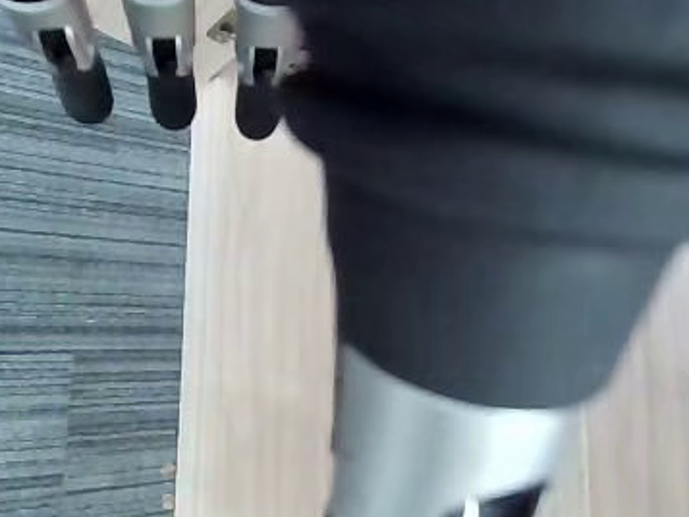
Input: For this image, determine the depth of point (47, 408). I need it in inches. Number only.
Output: 20.6
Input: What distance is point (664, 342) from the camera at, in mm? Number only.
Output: 301
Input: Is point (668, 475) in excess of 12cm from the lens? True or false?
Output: True.
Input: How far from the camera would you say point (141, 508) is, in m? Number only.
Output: 0.575
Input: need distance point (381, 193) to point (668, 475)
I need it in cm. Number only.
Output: 29.6
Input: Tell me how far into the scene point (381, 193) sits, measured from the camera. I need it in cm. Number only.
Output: 6.0
